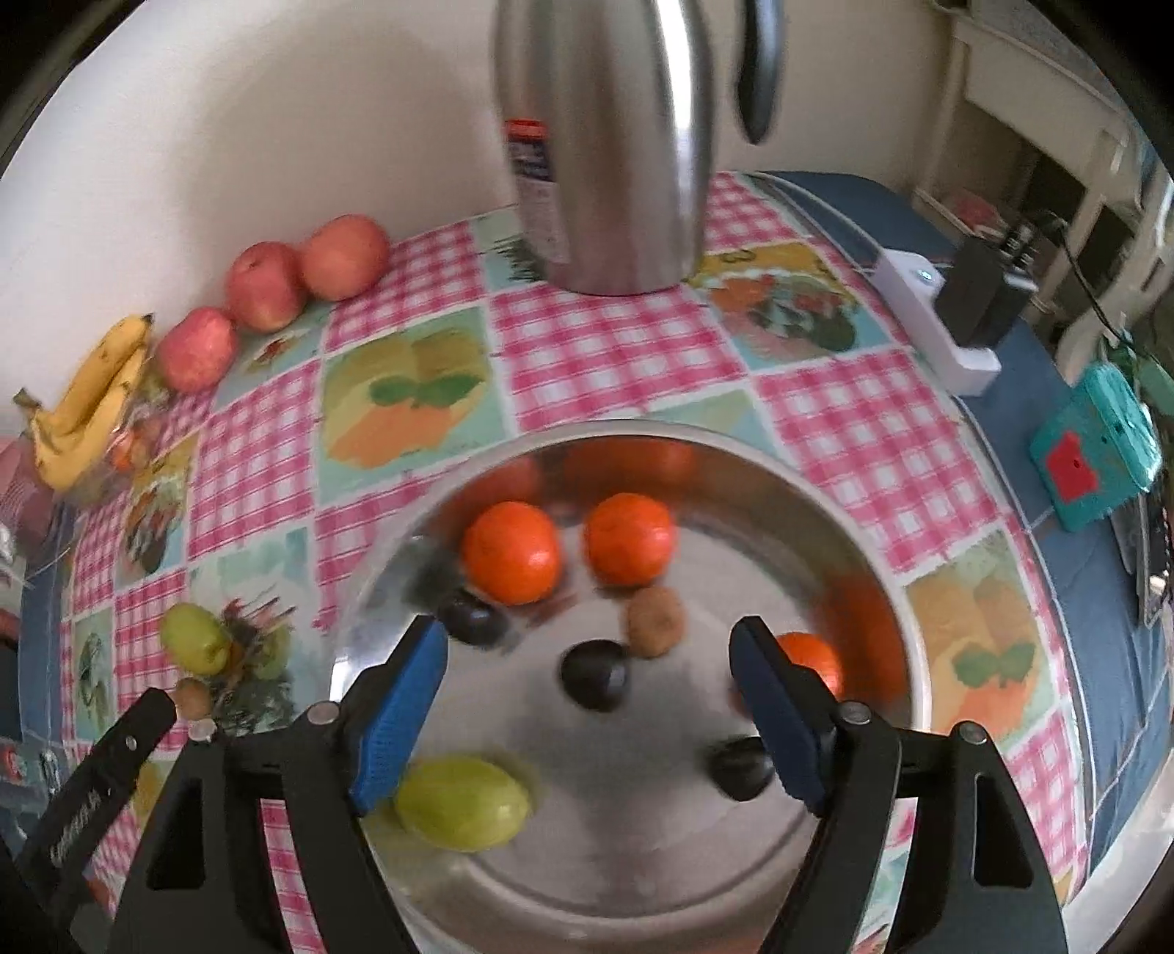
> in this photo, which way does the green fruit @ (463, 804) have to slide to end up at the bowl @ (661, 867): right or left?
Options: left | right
right
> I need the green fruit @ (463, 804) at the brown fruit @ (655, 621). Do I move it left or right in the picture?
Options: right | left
right
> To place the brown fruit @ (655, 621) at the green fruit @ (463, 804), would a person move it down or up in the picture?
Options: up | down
down
